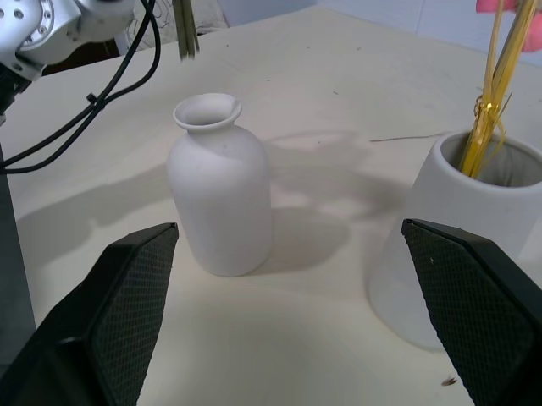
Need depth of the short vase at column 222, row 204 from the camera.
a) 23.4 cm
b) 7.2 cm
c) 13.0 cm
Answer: a
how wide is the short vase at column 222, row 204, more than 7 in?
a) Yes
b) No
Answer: b
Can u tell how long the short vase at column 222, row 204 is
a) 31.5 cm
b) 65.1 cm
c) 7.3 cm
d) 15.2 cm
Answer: d
